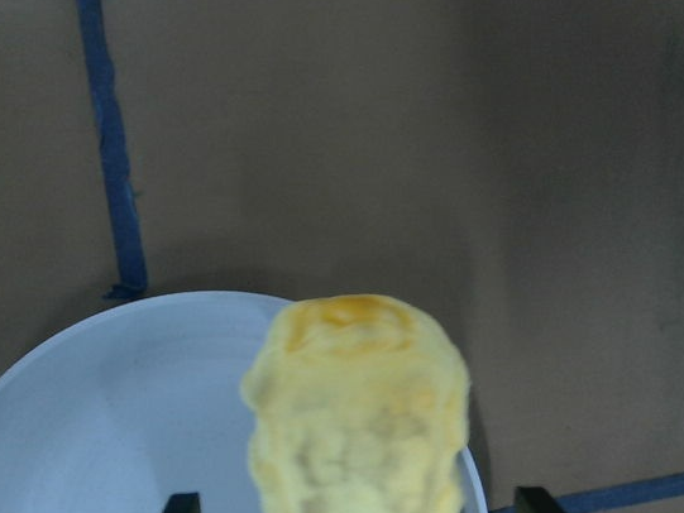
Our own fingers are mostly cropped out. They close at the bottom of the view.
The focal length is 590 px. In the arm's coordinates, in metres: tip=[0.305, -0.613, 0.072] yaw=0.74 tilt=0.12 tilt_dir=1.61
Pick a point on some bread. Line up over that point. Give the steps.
Bread: at (354, 388)
Where the gripper would land: (348, 492)
Offset right in the picture ≈ 0.003 m
Offset up in the picture ≈ 0.031 m
Picture right, in the arm's axes = (cos(yaw), sin(yaw)) = (cos(0.74), sin(0.74)) = (0.738, 0.674)
Picture up, in the arm's axes = (-sin(yaw), cos(yaw)) = (-0.674, 0.738)
Move = offset right × picture right + offset up × picture up = 0.003 × (0.738, 0.674) + 0.031 × (-0.674, 0.738) = (-0.019, 0.025) m
Target = tip + move = (0.305, -0.613) + (-0.019, 0.025) = (0.286, -0.588) m
Distance to move = √((-0.019)² + 0.025²) = 0.031 m
Lined up already (within 0.02 m)? 0.031 ≥ 0.02, so no
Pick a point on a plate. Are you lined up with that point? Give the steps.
Plate: at (122, 416)
Where the gripper would land: (348, 492)
Offset right in the picture ≈ -0.078 m
Offset up in the picture ≈ 0.013 m
Picture right, in the arm's axes = (cos(yaw), sin(yaw)) = (cos(0.74), sin(0.74)) = (0.738, 0.674)
Picture up, in the arm's axes = (-sin(yaw), cos(yaw)) = (-0.674, 0.738)
Move = offset right × picture right + offset up × picture up = -0.078 × (0.738, 0.674) + 0.013 × (-0.674, 0.738) = (-0.066, -0.043) m
Target = tip + move = (0.305, -0.613) + (-0.066, -0.043) = (0.239, -0.656) m
Distance to move = √((-0.066)² + (-0.043)²) = 0.079 m
Lined up (within 0.02 m)? 0.079 ≥ 0.02, so no
